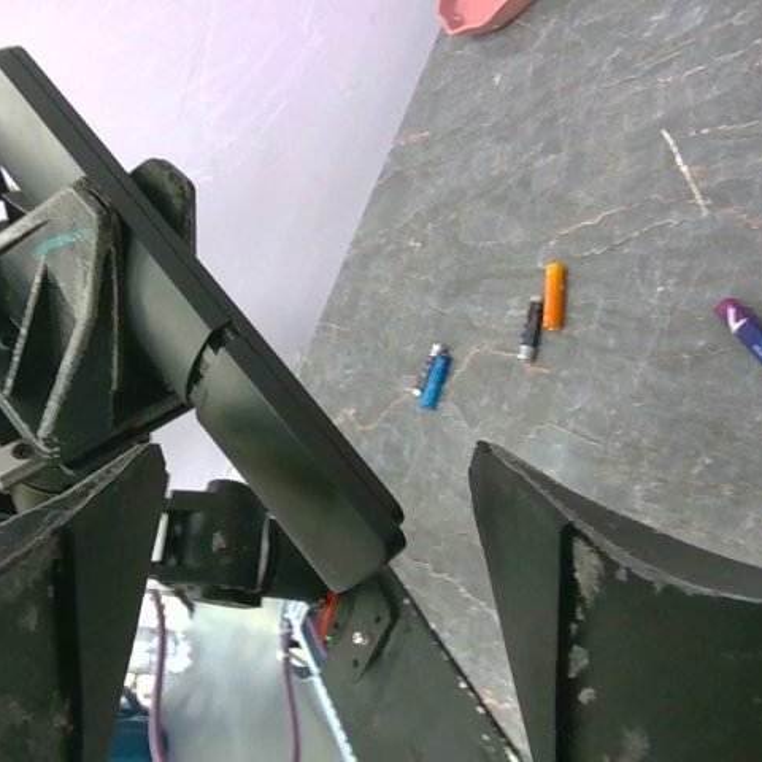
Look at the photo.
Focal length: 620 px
How far to the side of the end effector does the orange battery @ (554, 270) lie?
1: 0.15 m left 2: 0.15 m right
2
How far to the side of the end effector does the blue battery @ (742, 321) lie?
1: 0.19 m right 2: 0.19 m left
1
how far away is the orange battery @ (554, 270) from the camera in this shot
1: 0.11 m 2: 0.20 m 3: 0.38 m 4: 0.06 m
3
